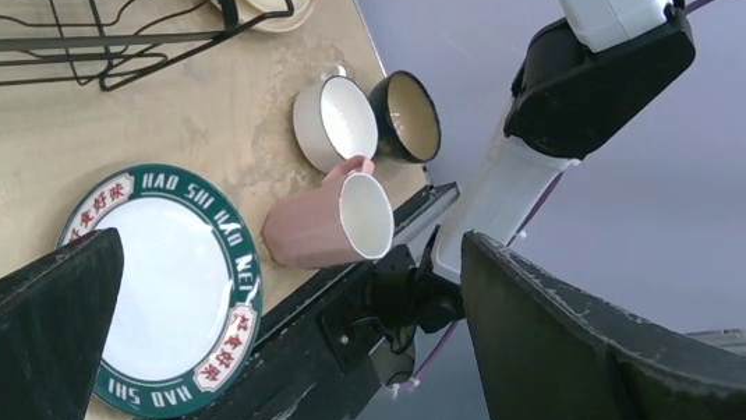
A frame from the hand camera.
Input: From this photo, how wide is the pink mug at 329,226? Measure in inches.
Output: 3.0 inches.
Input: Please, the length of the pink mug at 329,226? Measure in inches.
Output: 5.0 inches.
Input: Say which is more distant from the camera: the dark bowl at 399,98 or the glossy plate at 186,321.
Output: The dark bowl.
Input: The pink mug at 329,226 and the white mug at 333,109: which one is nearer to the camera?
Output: The pink mug.
